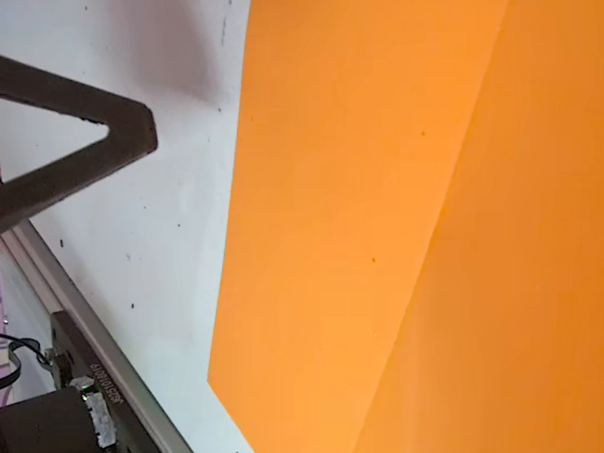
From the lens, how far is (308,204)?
0.198 meters

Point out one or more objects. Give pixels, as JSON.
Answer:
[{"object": "sheet", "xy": [600, 137]}]

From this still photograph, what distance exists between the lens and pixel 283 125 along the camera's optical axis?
20.4cm

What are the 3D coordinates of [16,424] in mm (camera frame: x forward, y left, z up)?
(390, 176, -121)

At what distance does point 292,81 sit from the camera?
7.73 inches

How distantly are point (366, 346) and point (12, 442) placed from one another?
298mm

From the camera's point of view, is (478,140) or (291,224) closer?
(478,140)

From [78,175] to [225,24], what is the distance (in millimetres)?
74

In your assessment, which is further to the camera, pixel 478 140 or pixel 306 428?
pixel 306 428

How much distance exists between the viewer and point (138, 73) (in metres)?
0.299

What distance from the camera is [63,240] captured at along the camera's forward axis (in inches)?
18.16

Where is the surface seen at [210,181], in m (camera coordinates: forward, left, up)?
(0.257, 0.036, 0.017)

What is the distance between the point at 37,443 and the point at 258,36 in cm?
30.4

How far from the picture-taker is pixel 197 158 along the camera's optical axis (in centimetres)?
26.2

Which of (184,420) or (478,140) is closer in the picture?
(478,140)

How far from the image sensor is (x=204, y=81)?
24.7 centimetres

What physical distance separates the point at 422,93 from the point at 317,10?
5.2 cm

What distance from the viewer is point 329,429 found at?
8.19 inches
